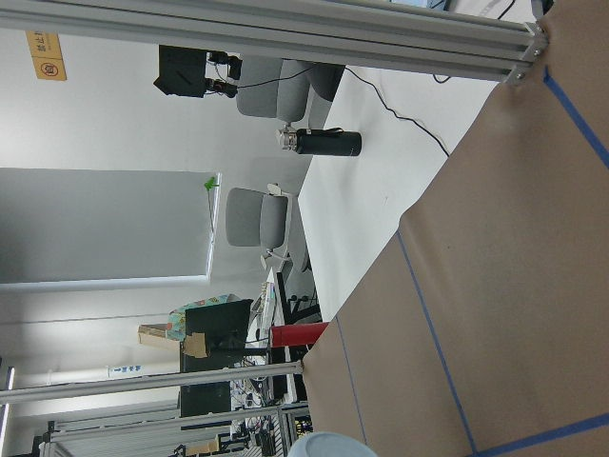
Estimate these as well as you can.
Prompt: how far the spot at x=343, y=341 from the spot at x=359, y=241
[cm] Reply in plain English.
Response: The distance is about 30.2 centimetres.

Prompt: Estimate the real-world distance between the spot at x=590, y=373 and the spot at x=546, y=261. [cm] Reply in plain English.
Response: 12.8 centimetres

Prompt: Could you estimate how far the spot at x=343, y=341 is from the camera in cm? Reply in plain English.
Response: Looks like 111.9 centimetres.

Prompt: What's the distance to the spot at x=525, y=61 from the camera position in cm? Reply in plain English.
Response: Somewhere near 51.9 centimetres.

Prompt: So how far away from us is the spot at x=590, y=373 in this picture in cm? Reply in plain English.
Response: Close to 46.4 centimetres.

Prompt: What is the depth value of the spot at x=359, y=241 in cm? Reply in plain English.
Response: I'd estimate 127.9 centimetres.

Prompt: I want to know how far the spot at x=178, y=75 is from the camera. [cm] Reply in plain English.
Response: Estimated at 118.0 centimetres.

